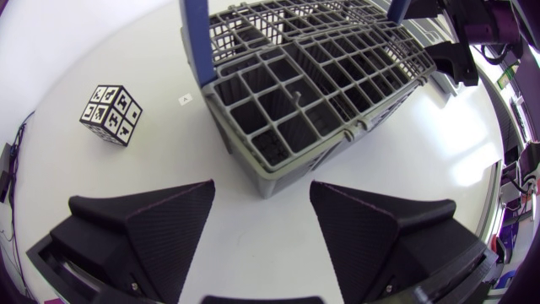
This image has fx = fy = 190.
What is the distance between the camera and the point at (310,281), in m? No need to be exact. approximately 0.15 meters
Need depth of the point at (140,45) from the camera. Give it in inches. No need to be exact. approximately 12 inches
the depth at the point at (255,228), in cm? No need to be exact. approximately 18 centimeters
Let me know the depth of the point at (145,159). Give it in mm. approximately 209 millimeters
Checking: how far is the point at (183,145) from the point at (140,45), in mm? approximately 278 millimeters
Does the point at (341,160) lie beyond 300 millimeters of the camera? nope
